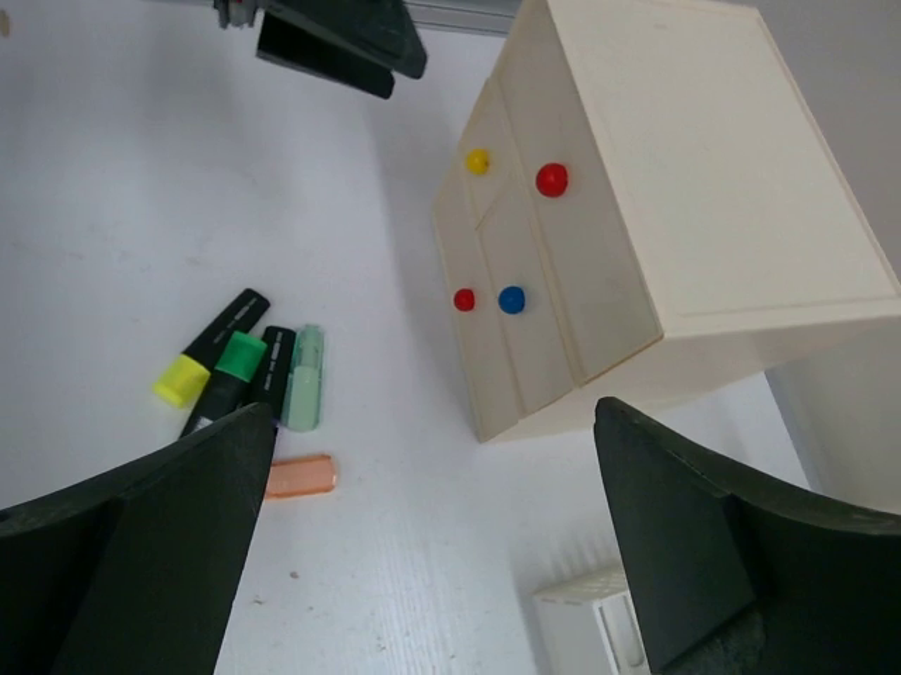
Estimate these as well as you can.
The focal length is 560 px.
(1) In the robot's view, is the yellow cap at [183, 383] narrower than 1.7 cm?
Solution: No.
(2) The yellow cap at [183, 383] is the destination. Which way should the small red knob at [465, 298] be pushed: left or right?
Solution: left
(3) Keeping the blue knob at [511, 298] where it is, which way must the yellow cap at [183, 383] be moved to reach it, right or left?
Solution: right
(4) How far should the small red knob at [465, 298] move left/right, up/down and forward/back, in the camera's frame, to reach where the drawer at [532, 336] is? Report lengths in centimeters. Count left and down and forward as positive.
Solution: -4.2, 3.1, -8.9
